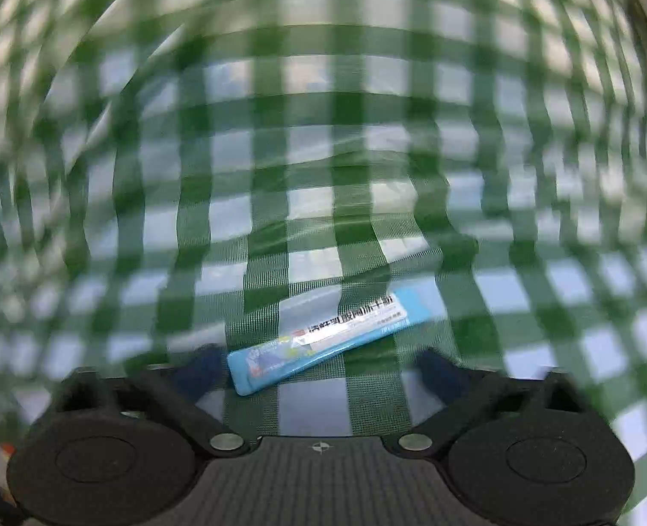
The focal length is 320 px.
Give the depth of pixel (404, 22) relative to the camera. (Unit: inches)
7.6 inches

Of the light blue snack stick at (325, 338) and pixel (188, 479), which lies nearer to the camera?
pixel (188, 479)

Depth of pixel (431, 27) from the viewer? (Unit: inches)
7.7 inches

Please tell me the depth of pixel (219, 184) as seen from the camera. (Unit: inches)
9.1 inches

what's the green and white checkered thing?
It's a cloth, probably a tablecloth, covering the surface.

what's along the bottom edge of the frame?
a black gripper

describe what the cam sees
A slim light blue packet lies on a green and white checkered cloth, with a black two-fingered gripper at the bottom of the view.

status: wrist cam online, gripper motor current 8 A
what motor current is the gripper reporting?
The gripper motor current is 8 A.

